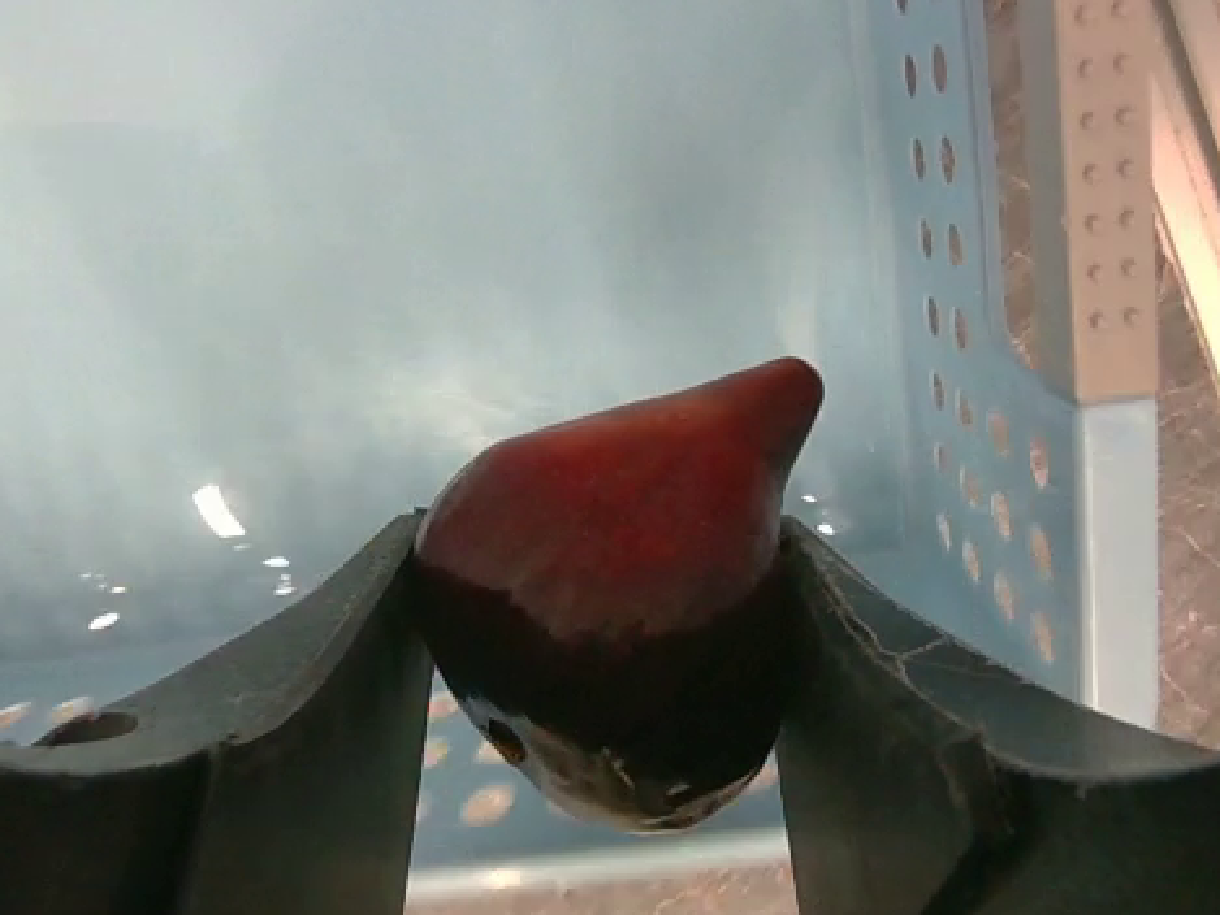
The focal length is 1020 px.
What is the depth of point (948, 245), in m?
0.176
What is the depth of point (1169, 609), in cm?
23.2
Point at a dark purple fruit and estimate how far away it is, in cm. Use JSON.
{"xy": [604, 612], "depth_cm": 11.2}
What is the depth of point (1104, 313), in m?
0.131
